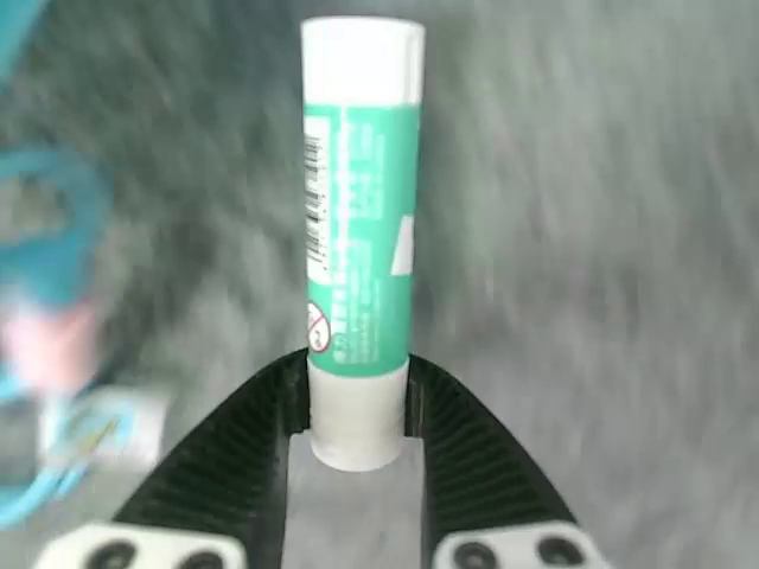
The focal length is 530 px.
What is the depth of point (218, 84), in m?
0.101
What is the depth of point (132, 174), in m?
0.111
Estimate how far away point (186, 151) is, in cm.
10.8
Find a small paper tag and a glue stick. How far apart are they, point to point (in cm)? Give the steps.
Small paper tag: at (112, 427), depth ≈ 14.6 cm
Glue stick: at (362, 62), depth ≈ 8.4 cm
Difference in the image plane ≈ 10.2 cm
Depth difference = 14.6 - 8.4 = 6.2 cm
Straight-line distance = √(difference in the image plane² + depth difference²) = √(10.2² + 6.2²) = 11.9 cm
